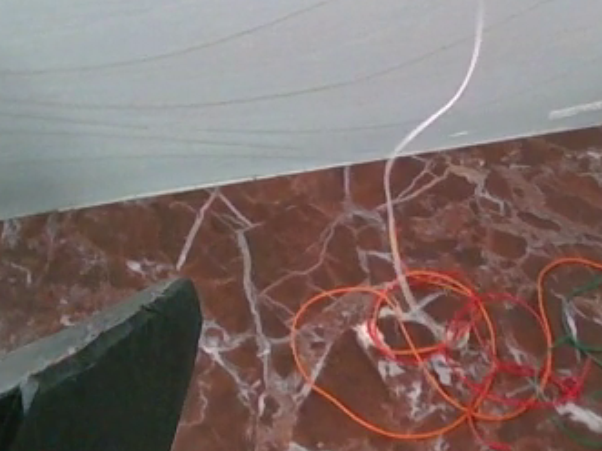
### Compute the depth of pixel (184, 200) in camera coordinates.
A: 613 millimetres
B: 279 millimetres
A

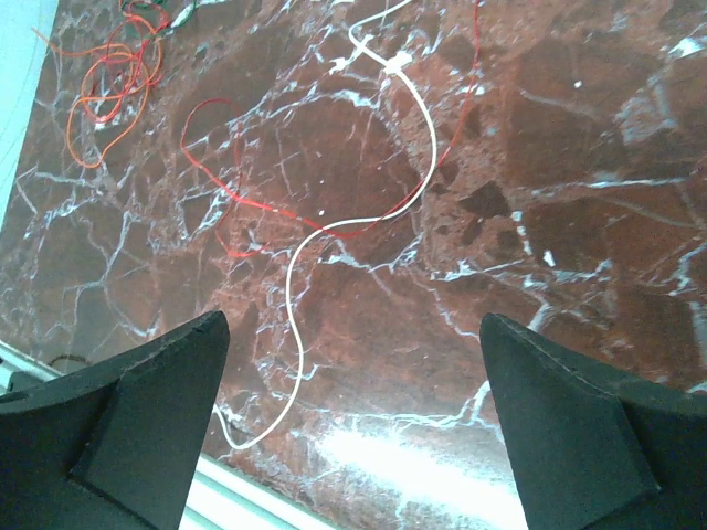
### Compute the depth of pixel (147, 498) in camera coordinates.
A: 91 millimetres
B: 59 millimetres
A

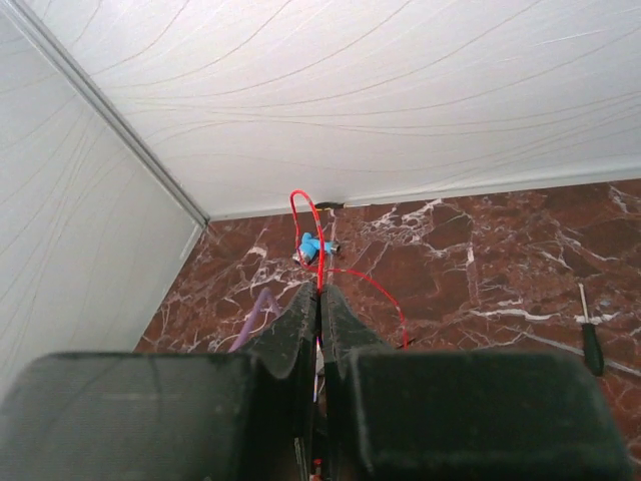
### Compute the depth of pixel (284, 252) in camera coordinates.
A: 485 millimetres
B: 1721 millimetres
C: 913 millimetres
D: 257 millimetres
C

